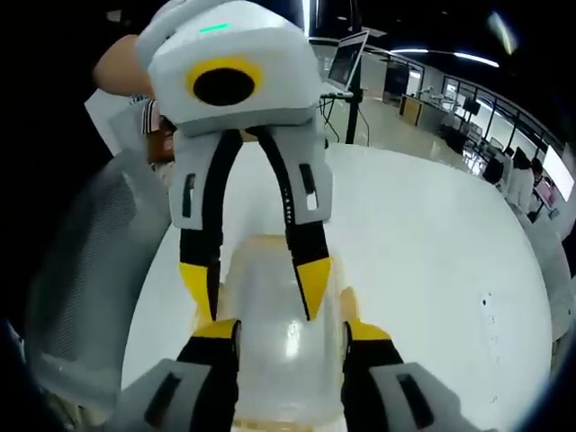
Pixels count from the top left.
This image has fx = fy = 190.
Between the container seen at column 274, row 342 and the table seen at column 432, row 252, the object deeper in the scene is the table.
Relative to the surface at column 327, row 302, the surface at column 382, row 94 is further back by three hundred fifty-six centimetres.
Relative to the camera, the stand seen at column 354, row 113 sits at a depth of sixty-three centimetres.
